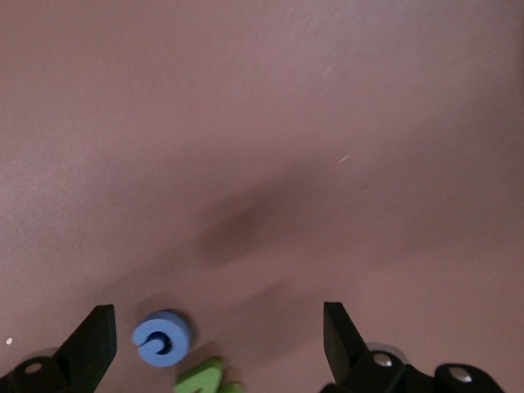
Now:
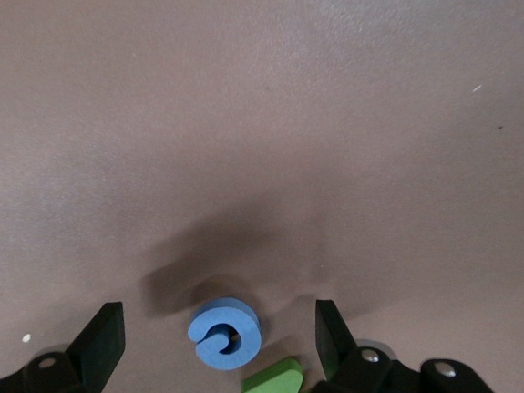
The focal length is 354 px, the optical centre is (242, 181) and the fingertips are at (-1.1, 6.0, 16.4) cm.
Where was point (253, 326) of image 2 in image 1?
[181, 334]
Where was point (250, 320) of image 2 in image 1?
[179, 329]
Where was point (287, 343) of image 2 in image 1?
[211, 347]
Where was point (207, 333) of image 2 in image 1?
[147, 339]
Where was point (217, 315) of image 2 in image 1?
[154, 324]
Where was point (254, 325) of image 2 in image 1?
[182, 333]
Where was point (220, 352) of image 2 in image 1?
[157, 353]
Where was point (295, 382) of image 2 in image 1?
[215, 377]
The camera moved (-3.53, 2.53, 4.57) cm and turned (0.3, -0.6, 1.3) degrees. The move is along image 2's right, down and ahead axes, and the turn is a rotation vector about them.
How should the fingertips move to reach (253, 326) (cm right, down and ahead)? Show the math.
In image 1: (181, 334)
Lens distortion: small
Without the rotation = (181, 334) rotated by (-0.3, 0.6, -1.3) degrees = (188, 337)
Disparity in x = 188 − 253 = -65 px
Pixels from centre = 188 − 242 = -54 px
Depth = (focal length × move right − pixels from centre × move ahead) / disparity = (354 × (-3.53) − (-54) × 4.57) / (-65) = (-1249.62 − (-246.78)) / (-65) = -1002.84 / (-65) = 15.4 cm
Right of the camera = (x − centre x) × depth / focal length = (253 − 242) × 15.4 / 354 = 0.5 cm
Down from the camera = (y − centre y) × depth / focal length = (326 − 181) × 15.4 / 354 = 6.3 cm
Offset = (right, down, depth) − fingertips = (0.5, 6.3, 15.4) − (-1.1, 6.0, 16.4) = (1.6, 0.3, -1.0) cm
If I closed now, would that point be between the fingertips? yes
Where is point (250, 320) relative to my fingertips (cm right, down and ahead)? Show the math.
In image 1: (179, 329)
Lens distortion: small
Without the rotation = (179, 329) rotated by (-0.3, 0.6, -1.3) degrees = (186, 332)
Disparity in x = 186 − 250 = -64 px
Pixels from centre = 186 − 242 = -56 px
Depth = (focal length × move right − pixels from centre × move ahead) / disparity = (354 × (-3.53) − (-56) × 4.57) / (-64) = (-1249.62 − (-255.92)) / (-64) = -993.7 / (-64) = 15.5 cm
Right of the camera = (x − centre x) × depth / focal length = (250 − 242) × 15.5 / 354 = 0.4 cm
Down from the camera = (y − centre y) × depth / focal length = (320 − 181) × 15.5 / 354 = 6.1 cm
Offset = (right, down, depth) − fingertips = (0.4, 6.1, 15.5) − (-1.1, 6.0, 16.4) = (1.5, 0.1, -0.9) cm
If I closed now, would that point be between the fingertips? yes
